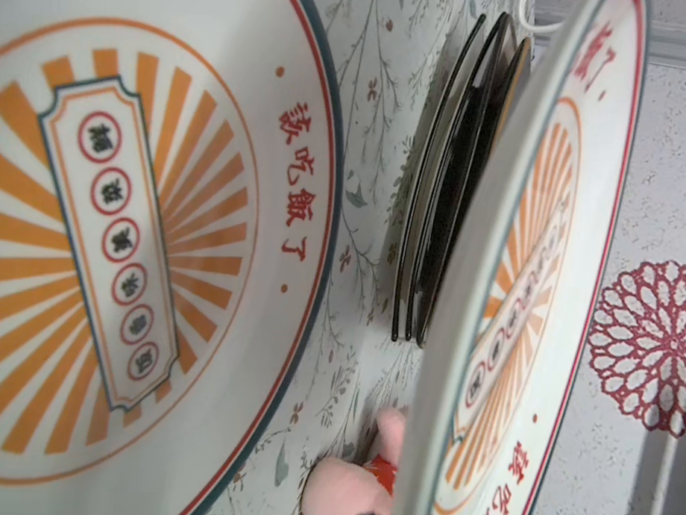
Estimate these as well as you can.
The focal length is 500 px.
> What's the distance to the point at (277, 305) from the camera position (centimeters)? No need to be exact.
21 centimeters
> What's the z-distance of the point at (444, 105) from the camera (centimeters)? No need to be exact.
32 centimeters
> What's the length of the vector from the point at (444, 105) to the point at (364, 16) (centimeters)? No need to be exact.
10 centimeters
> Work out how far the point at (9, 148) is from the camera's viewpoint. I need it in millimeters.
107 millimeters
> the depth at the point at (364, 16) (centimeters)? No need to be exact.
24 centimeters
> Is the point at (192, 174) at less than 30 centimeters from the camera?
yes
